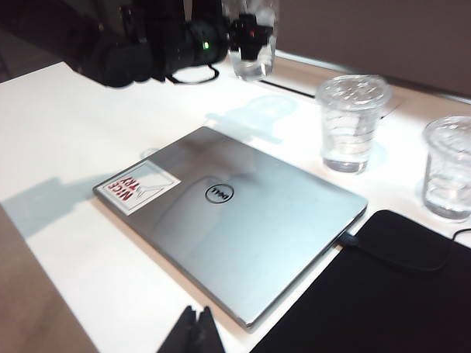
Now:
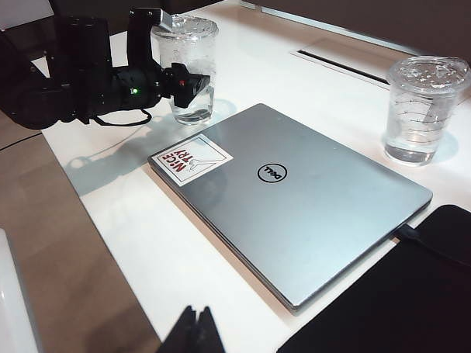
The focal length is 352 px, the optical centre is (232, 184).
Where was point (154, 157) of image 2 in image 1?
[99, 188]
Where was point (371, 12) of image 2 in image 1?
[302, 34]
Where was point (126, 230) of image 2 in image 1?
[74, 267]
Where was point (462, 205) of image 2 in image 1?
[394, 209]
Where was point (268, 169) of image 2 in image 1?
[215, 190]
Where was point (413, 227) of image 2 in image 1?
[353, 234]
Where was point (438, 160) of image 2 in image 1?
[371, 168]
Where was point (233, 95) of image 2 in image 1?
[178, 118]
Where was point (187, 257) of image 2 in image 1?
[139, 288]
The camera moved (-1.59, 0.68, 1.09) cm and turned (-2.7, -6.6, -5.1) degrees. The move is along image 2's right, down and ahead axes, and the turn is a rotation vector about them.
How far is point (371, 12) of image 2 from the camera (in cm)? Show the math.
Match in image 1: (302, 34)
Lens distortion: small
With the camera's turn undone = (302, 34) rotated by (2.7, 6.6, 5.1) degrees = (362, 18)
Parallax in x = 362 - 371 = -9 px, too small to triangulate
Depth ≈ 77.7 cm
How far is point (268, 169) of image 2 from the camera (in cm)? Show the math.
Match in image 1: (215, 190)
Lens distortion: small
With the camera's turn undone = (215, 190) rotated by (2.7, 6.6, 5.1) degrees = (256, 174)
Parallax in x = 256 - 268 = -12 px
Pixels from centre = 256 - 232 = 24 px
Depth = (focal length × move right - pixels from centre × move ahead) / parallax = (352 × (-1.59) - 24 × 1.09) / (-12) = (-559.68 - 26.16) / (-12) = -585.84 / (-12) = 48.8 cm
